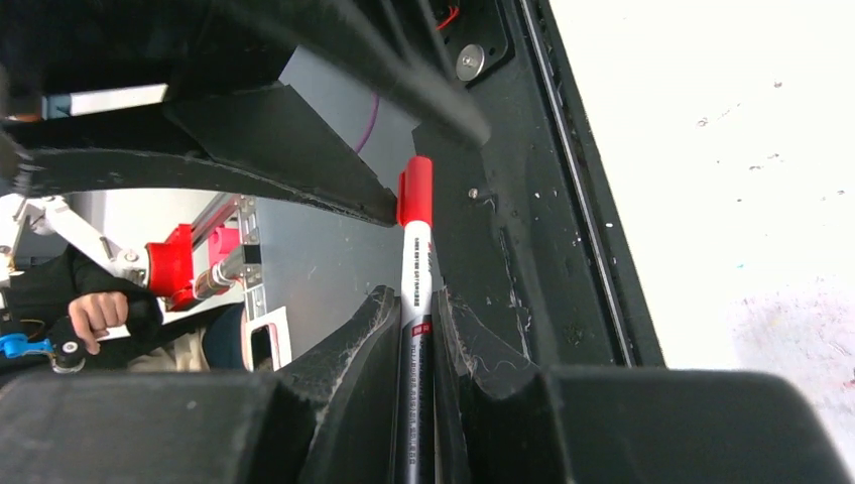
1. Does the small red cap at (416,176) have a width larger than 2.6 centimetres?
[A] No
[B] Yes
A
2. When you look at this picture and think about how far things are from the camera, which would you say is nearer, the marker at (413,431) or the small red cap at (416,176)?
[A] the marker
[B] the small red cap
A
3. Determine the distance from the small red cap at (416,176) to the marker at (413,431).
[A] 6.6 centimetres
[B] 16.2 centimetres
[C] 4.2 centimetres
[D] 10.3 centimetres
D
